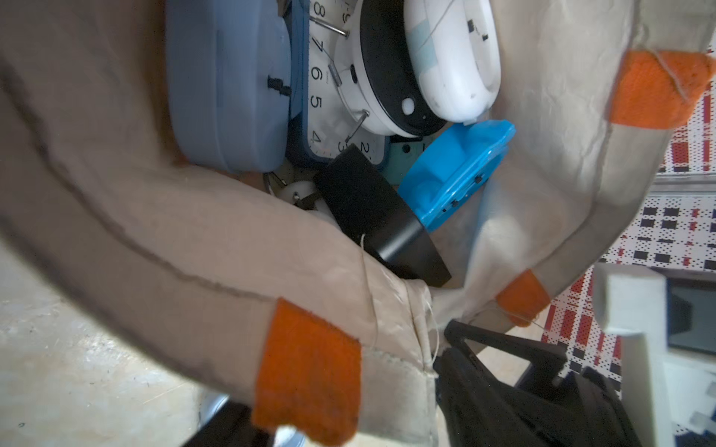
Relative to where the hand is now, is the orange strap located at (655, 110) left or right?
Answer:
Right.
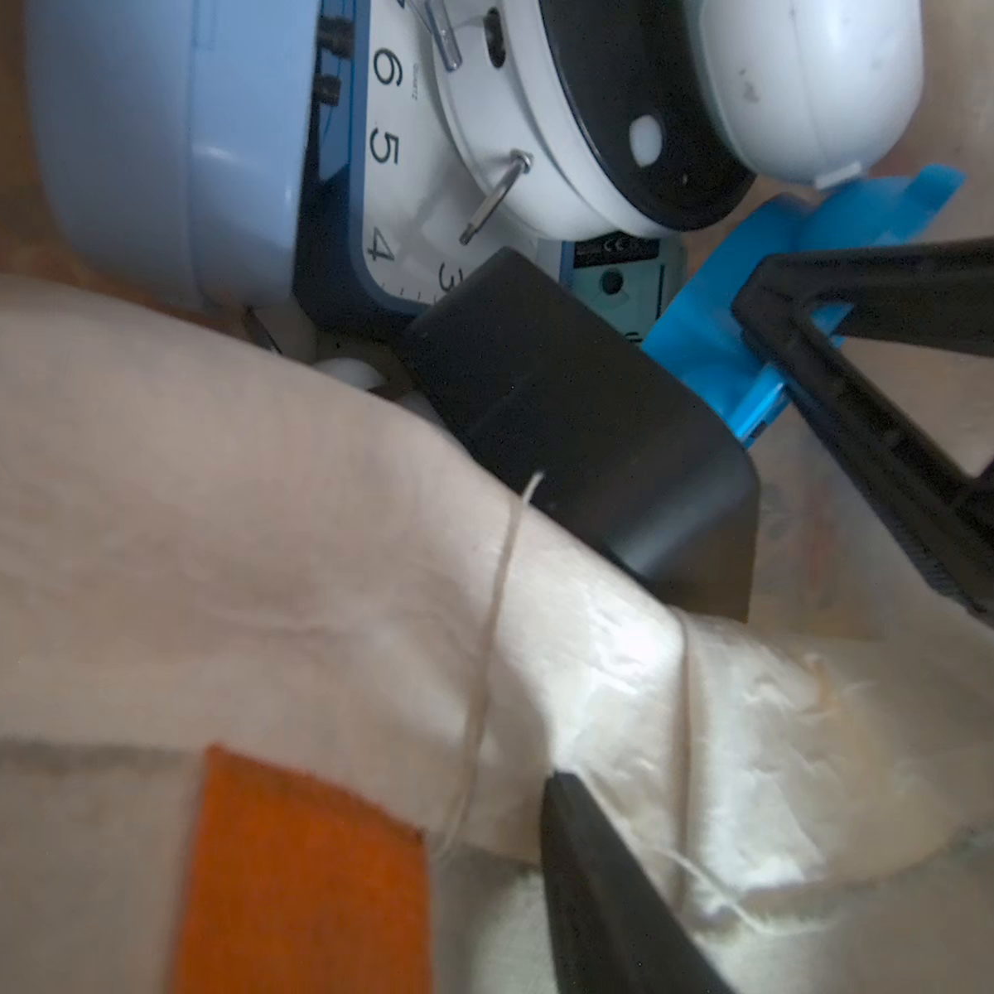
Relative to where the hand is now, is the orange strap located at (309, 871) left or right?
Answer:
Left.
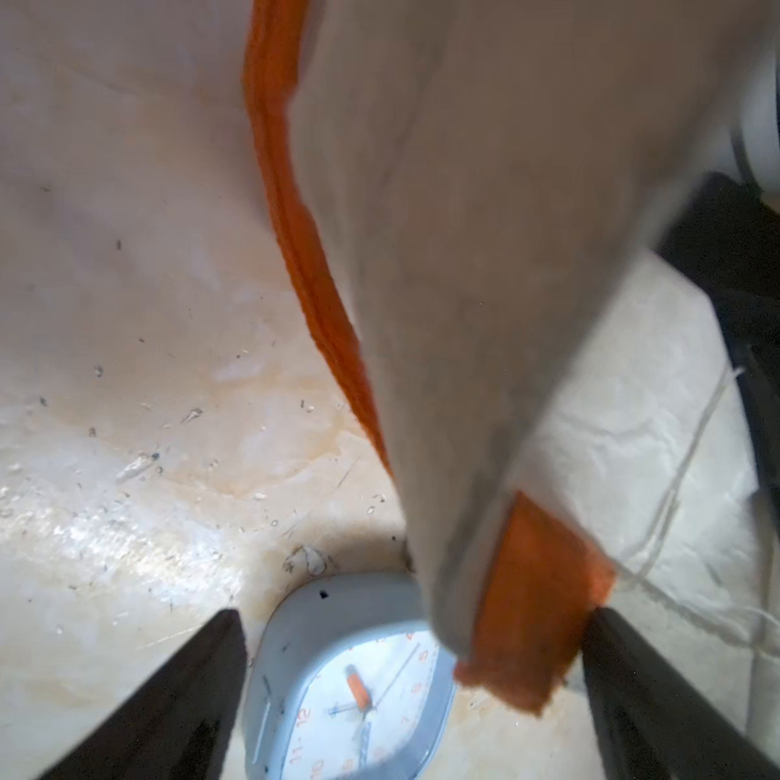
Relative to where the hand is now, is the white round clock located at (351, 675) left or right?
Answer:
Left.
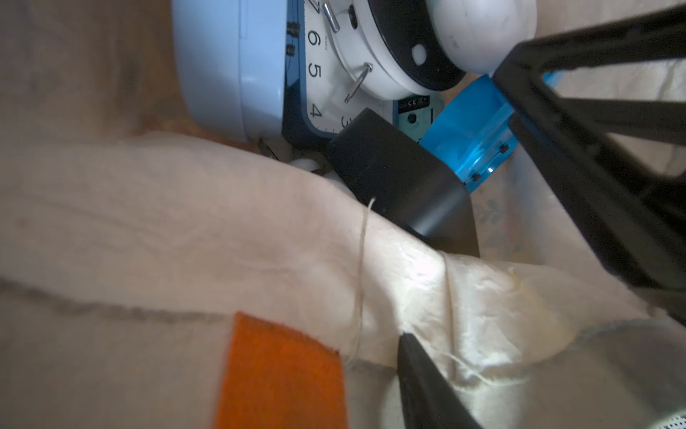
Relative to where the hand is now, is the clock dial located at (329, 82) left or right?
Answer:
Left.
